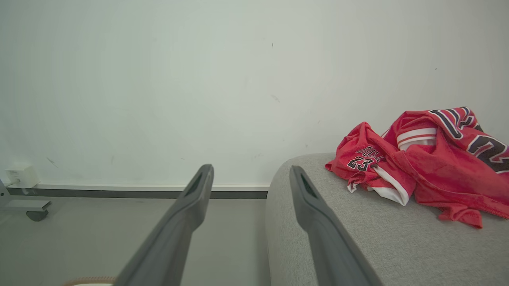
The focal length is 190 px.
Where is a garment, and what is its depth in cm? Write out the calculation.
Pixel: (437, 149)
Endpoints: (415, 197), (447, 109)
Size in the image = sqrt((447 - 415)**2 + (197 - 109)**2) = 94 px
Real size ~ 13.3 cm
Distance = focal length * real size / size in the image = 190 * 13.3 / 94 = 26.9 cm
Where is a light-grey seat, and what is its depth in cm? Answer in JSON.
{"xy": [423, 250], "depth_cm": 22.4}
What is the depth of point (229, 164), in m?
0.773
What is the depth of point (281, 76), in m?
0.623
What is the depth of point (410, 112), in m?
0.310
